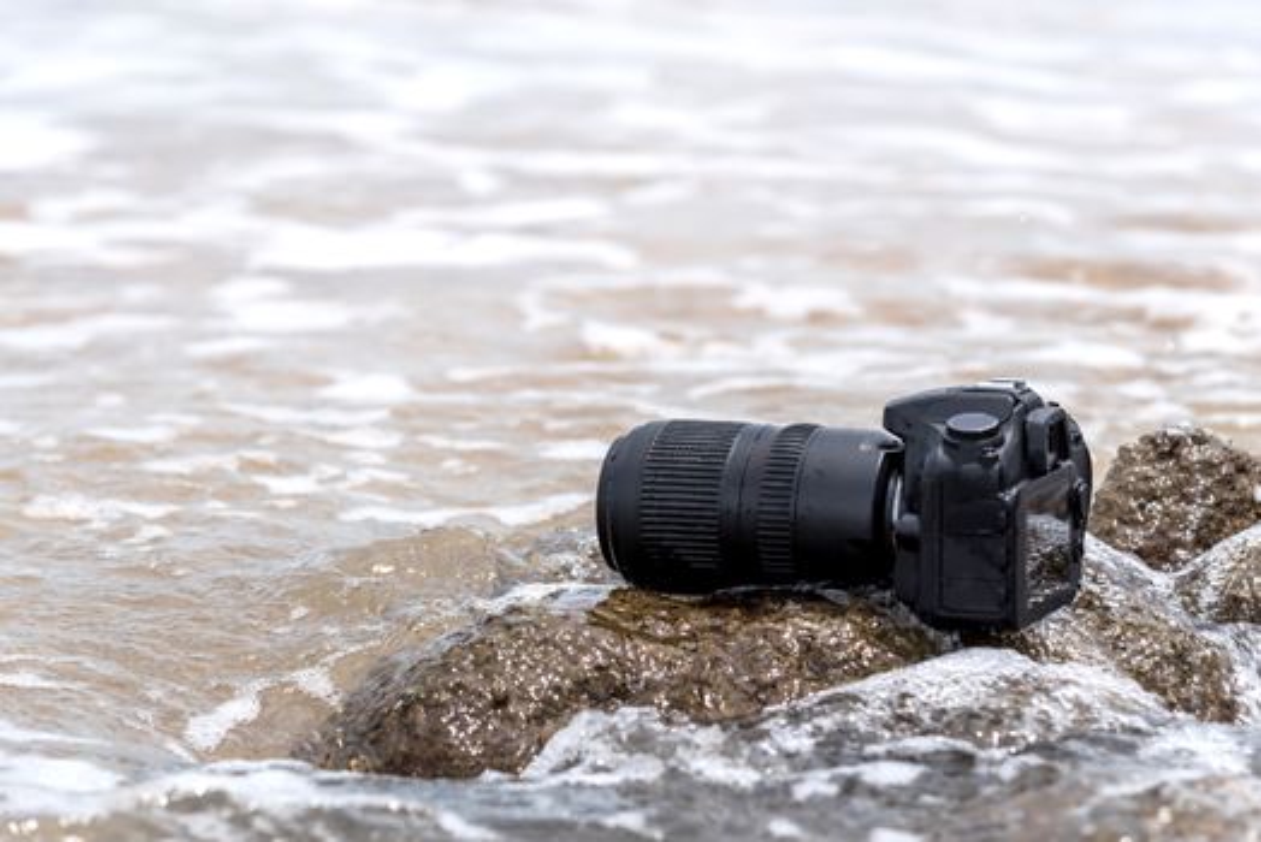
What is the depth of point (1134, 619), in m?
3.172
